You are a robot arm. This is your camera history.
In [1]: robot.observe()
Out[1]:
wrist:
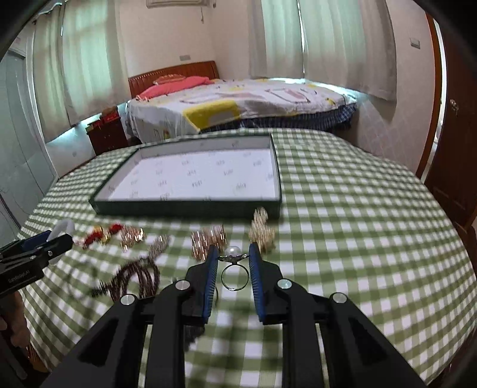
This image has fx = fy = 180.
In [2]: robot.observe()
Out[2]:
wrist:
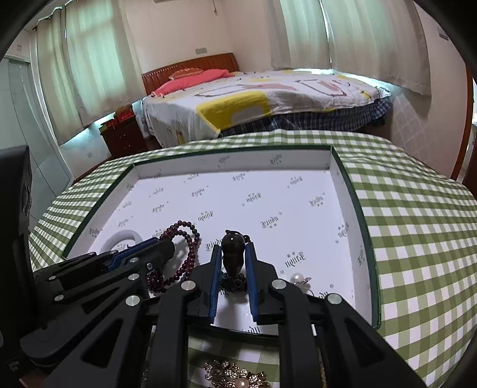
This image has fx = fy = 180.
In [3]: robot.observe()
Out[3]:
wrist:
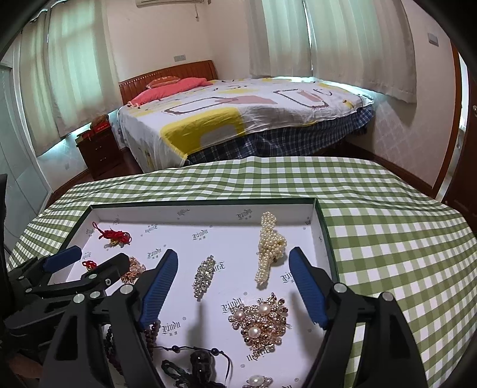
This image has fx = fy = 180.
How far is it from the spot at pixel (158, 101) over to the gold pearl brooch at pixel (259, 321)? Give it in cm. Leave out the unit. 175.7
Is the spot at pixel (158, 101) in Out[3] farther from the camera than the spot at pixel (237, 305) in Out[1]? Yes
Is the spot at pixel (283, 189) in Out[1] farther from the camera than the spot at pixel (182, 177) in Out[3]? No
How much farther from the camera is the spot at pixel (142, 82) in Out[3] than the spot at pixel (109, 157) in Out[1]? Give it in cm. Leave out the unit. 125.5
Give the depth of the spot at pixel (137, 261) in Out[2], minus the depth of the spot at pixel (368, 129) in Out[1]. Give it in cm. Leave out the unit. -105.2
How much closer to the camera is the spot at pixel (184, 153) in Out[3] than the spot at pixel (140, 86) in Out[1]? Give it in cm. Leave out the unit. 145.9
